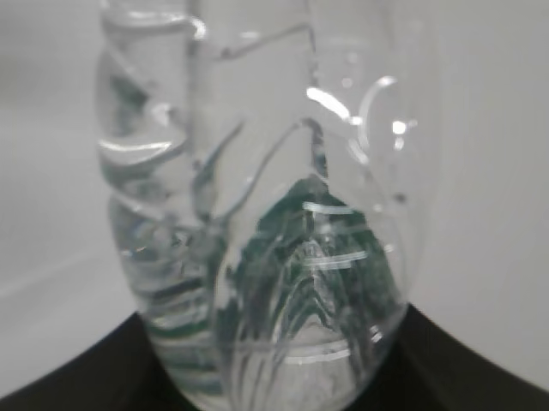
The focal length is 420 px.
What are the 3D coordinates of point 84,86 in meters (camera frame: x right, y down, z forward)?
(-0.109, -0.059, 0.240)

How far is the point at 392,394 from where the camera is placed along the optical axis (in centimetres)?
7.9

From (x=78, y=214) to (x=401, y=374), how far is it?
0.715ft

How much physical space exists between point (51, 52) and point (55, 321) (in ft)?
0.475

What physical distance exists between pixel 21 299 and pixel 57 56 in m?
0.125

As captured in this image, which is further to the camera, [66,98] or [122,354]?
[66,98]

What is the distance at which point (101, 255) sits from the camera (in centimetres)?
26.4

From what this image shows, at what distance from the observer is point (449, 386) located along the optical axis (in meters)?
0.064

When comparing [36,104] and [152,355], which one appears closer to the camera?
[152,355]

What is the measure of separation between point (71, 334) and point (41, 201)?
0.272 ft

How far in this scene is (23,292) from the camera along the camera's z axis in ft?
0.702

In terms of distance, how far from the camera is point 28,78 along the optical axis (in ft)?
0.680

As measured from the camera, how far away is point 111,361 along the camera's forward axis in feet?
0.239

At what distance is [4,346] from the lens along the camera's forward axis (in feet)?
0.675

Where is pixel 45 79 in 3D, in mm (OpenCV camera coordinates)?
(-118, -57, 216)

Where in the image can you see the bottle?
(257,214)

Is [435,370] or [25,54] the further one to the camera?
[25,54]

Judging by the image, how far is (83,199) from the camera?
0.246 m
